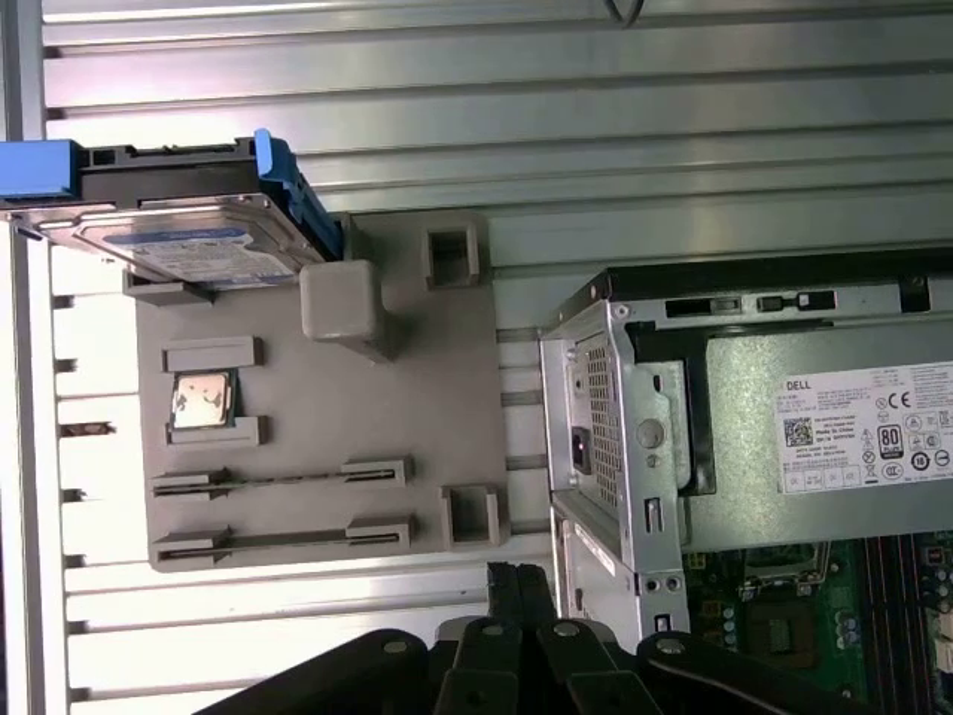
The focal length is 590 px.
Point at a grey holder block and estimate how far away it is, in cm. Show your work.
Position in the image: (216, 353)
Edges: (163, 357), (261, 351)
Apparent size = √((261 - 163)² + (357 - 351)²) = 98 px
Real size ≈ 5.8 cm
Depth = focal length × real size / apparent size = 590 × 5.8 / 98 = 34.9 cm
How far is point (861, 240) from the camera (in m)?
0.378
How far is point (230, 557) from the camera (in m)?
0.349
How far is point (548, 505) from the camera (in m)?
0.364
